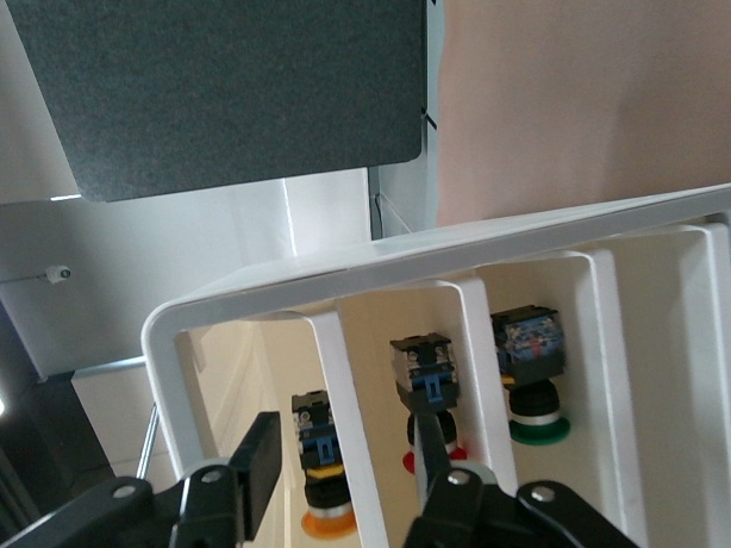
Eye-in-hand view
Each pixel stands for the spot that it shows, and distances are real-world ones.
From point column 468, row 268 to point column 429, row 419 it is 7.4 centimeters.
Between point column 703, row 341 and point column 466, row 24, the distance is 41.6 centimeters.
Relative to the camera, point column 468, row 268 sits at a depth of 20.1 centimeters.
